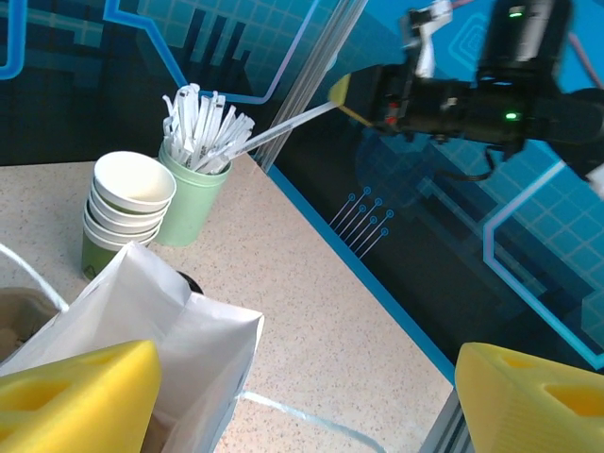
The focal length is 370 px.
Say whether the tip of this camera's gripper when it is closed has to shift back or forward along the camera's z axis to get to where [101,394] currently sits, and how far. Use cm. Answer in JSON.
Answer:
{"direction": "back", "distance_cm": 2.3}

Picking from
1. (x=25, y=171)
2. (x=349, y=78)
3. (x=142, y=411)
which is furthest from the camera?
(x=25, y=171)

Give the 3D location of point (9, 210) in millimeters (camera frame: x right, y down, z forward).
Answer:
(-403, -21, 501)

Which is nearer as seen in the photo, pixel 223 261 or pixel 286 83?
pixel 223 261

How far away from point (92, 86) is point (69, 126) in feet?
0.25

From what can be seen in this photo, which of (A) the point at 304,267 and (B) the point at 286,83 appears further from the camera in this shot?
(B) the point at 286,83

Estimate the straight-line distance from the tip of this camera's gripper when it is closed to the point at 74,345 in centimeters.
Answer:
23.0

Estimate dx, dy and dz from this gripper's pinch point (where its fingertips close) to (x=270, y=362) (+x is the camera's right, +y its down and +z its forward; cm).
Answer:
(-4.8, 16.9, 45.2)

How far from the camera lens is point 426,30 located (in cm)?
37.0

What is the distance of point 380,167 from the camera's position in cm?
79.4

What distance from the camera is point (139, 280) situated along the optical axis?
0.819 ft

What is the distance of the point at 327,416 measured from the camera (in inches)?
20.84

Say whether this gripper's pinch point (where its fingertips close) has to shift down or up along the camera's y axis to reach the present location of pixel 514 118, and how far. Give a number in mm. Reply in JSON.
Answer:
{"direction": "up", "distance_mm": 132}

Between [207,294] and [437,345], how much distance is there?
1.676ft

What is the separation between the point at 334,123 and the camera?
84.5 centimetres

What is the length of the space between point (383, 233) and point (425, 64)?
483 millimetres

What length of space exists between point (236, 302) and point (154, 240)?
0.547 ft

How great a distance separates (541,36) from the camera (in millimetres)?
303

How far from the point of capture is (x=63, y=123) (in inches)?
22.14

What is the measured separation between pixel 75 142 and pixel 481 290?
776mm

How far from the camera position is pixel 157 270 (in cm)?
24.6

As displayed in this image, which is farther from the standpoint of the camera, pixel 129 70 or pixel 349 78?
pixel 129 70

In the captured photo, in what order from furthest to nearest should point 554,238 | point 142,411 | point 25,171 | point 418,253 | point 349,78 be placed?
point 418,253
point 554,238
point 25,171
point 349,78
point 142,411

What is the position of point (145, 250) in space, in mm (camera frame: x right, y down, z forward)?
(-105, 16, 246)

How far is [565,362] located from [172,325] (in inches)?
27.43

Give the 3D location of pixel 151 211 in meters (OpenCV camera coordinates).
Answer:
(-0.167, -0.016, 0.408)

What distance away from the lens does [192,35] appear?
59.6 centimetres
